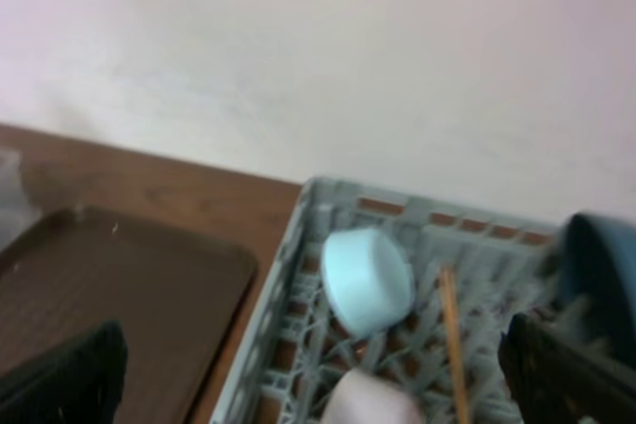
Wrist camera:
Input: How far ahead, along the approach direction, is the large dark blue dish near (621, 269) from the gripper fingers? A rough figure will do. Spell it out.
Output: One hundred sixty-four millimetres.
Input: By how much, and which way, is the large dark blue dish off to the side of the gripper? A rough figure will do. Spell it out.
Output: Right by two hundred twenty-nine millimetres.
